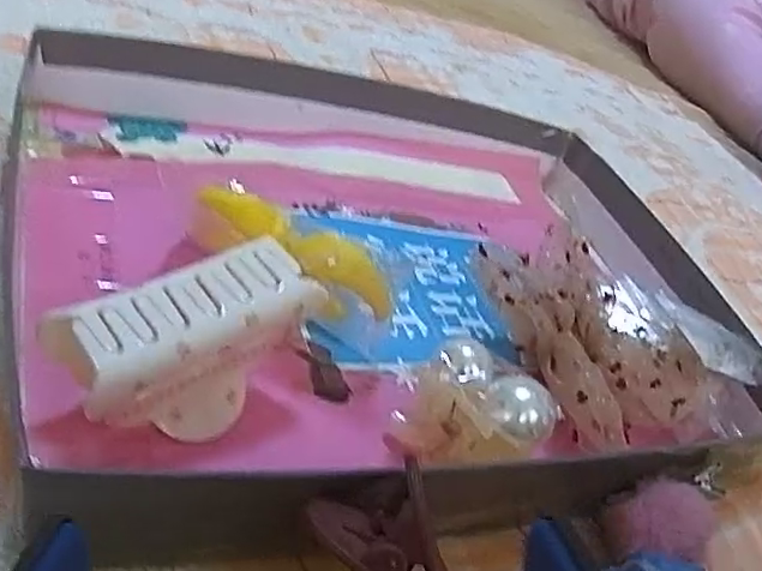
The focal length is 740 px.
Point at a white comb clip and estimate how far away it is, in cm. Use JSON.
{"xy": [166, 352], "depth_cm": 17.6}
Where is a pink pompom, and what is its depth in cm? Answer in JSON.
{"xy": [659, 520], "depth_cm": 20.4}
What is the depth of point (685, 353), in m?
0.258
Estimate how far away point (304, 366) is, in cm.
23.9
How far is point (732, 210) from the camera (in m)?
0.526
